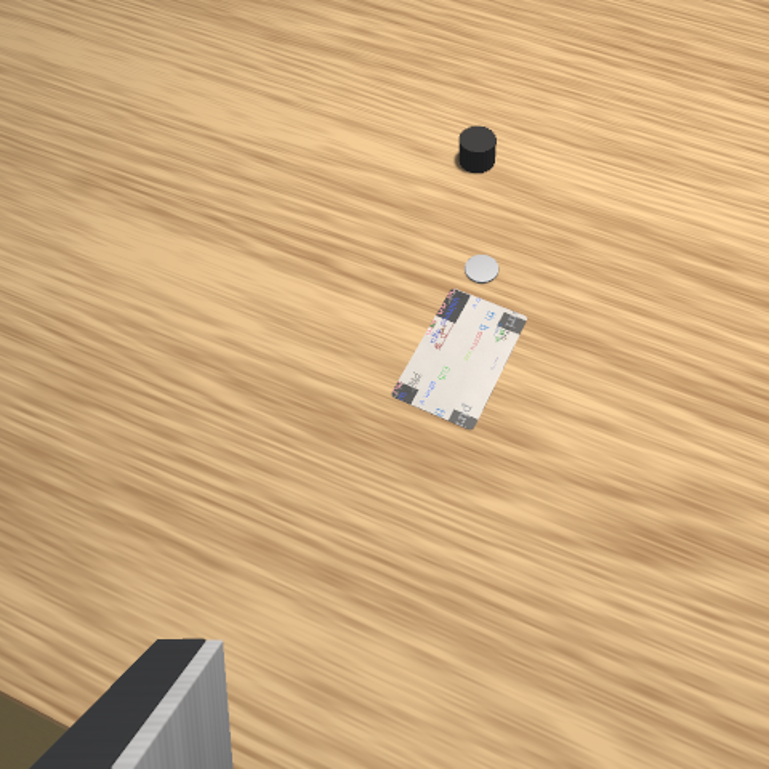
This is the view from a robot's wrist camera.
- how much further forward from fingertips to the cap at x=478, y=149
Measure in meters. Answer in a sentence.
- Along where the gripper points, the separation between its tips and the cap at x=478, y=149 is 0.365 m.
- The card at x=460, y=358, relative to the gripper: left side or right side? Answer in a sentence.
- To line up with the card at x=460, y=358, the gripper must shift left.
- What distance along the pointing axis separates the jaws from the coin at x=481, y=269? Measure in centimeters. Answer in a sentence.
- In the gripper's forward direction, the gap from the tips to the coin at x=481, y=269 measures 32.8 cm.
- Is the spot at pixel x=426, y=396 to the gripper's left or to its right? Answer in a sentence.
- Relative to my fingers, the spot at pixel x=426, y=396 is on my left.
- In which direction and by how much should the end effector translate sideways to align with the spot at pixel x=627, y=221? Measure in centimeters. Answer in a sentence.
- Taken left-right from the claw, the spot at pixel x=627, y=221 is located 9.7 cm right.
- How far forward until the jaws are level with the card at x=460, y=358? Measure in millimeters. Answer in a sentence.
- To be level with the card at x=460, y=358, the gripper must still advance 291 mm.
